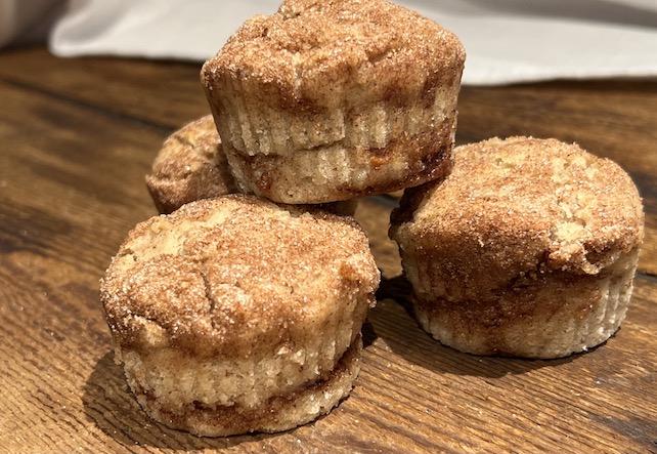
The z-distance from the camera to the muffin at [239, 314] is 11in.
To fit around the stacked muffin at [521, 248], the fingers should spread 3in.
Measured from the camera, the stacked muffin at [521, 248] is 12in away.
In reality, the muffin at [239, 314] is 3in wide.
